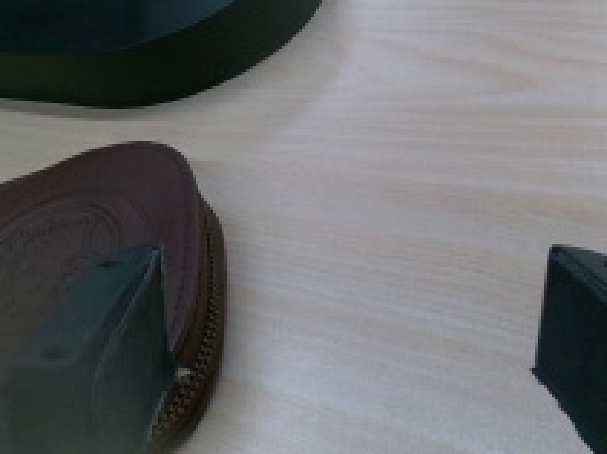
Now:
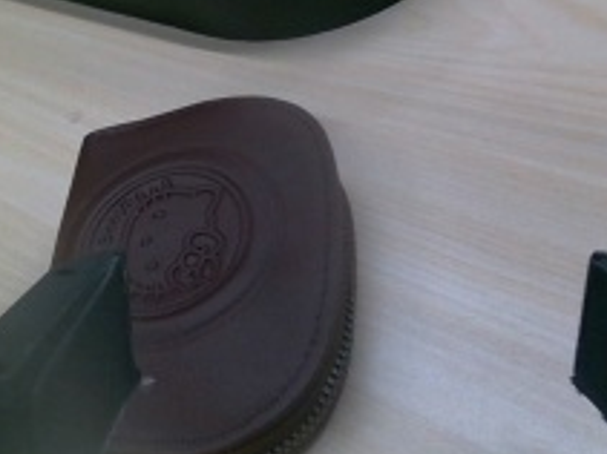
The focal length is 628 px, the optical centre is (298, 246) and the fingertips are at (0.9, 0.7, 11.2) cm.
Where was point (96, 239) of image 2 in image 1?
out of view
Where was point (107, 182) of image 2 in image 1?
out of view
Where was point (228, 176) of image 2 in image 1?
[103, 207]
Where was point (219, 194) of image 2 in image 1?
[94, 222]
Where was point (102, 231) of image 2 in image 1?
out of view
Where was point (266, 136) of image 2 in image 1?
[136, 170]
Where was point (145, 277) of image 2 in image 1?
[27, 298]
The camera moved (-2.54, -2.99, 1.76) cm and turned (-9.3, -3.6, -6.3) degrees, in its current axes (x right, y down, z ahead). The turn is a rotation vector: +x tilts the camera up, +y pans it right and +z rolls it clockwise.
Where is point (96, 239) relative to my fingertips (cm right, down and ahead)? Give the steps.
Same point in image 1: out of view, so can't triangulate
Depth ≈ 17.3 cm
Right of the camera = (x - centre x) * depth / focal length = (96 - 298) * 17.3 / 628 = -5.6 cm
Down from the camera = (y - centre y) * depth / focal length = (239 - 246) * 17.3 / 628 = -0.2 cm
Offset = (right, down, depth) - fingertips = (-5.6, -0.2, 17.3) - (0.9, 0.7, 11.2) = (-6.5, -0.9, 6.1) cm
Between the fingers? no
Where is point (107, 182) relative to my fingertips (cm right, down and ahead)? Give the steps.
Same point in image 1: out of view, so can't triangulate
Depth ≈ 18.3 cm
Right of the camera = (x - centre x) * depth / focal length = (107 - 298) * 18.3 / 628 = -5.6 cm
Down from the camera = (y - centre y) * depth / focal length = (182 - 246) * 18.3 / 628 = -1.9 cm
Offset = (right, down, depth) - fingertips = (-5.6, -1.9, 18.3) - (0.9, 0.7, 11.2) = (-6.5, -2.6, 7.1) cm
Between the fingers? no
